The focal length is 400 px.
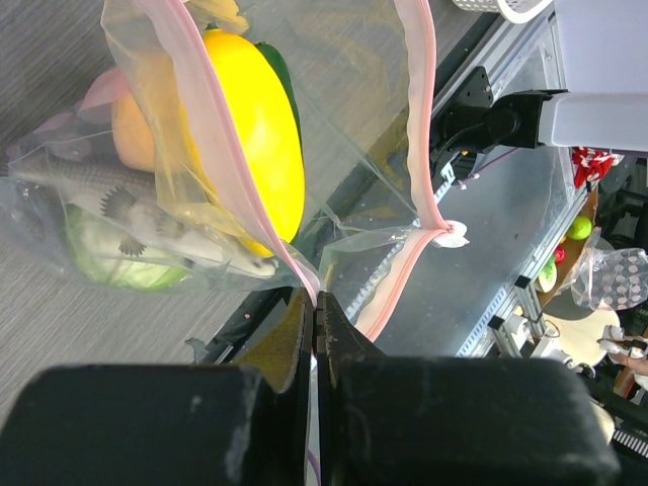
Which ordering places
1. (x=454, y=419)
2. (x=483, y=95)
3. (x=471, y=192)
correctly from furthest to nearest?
(x=471, y=192) > (x=483, y=95) > (x=454, y=419)

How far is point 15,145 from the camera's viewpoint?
0.954ft

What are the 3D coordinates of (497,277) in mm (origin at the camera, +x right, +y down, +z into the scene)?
(357, 67, 819)

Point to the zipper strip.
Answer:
(420, 122)

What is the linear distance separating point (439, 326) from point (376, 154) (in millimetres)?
378

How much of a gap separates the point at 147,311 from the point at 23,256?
0.115 m

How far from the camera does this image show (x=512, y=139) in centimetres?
48.7

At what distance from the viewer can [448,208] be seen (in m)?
0.644

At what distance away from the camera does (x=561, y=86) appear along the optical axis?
0.749 m

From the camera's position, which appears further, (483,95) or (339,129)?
(483,95)

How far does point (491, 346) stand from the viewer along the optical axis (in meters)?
0.887

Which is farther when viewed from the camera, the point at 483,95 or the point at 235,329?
the point at 483,95

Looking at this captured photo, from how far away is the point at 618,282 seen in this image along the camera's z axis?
1357 mm

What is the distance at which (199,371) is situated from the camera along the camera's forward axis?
3.3cm

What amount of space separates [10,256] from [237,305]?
21.5 cm

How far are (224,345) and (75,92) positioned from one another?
296mm

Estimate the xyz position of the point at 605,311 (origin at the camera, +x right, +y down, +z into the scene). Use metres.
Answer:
(1.017, 0.239, 1.423)

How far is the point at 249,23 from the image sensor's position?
372 millimetres
